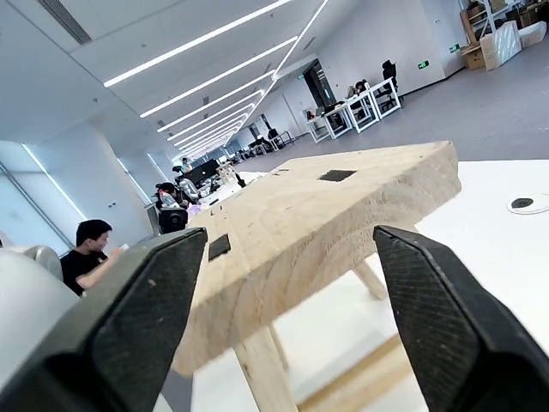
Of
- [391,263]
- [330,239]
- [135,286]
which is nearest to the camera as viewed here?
[135,286]

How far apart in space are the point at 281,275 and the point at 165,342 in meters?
0.075

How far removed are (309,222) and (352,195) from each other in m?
0.030

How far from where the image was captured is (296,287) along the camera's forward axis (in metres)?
0.139

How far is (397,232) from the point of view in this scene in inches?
3.49

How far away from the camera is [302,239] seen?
0.140 metres

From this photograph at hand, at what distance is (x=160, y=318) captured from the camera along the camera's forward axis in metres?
0.069

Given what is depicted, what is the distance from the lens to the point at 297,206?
172 mm

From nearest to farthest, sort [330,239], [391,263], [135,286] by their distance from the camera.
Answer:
[135,286] < [391,263] < [330,239]

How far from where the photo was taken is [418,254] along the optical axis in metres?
0.071

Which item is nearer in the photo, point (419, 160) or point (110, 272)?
point (110, 272)

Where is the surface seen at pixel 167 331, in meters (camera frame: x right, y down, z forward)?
(-0.033, 0.031, 0.072)

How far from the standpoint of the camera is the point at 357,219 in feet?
0.452

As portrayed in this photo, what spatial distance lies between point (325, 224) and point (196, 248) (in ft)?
0.224

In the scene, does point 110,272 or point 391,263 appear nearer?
point 110,272

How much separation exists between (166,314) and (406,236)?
74 mm

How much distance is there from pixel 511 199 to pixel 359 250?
0.412 metres

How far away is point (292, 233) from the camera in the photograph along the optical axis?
14.6 centimetres

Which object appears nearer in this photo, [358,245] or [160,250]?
[160,250]

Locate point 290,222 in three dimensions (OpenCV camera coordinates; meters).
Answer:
(0.003, 0.002, 0.155)

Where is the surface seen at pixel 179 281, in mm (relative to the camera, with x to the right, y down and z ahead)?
(-32, 19, 79)

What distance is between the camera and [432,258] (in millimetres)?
66

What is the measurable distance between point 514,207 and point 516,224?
0.045m
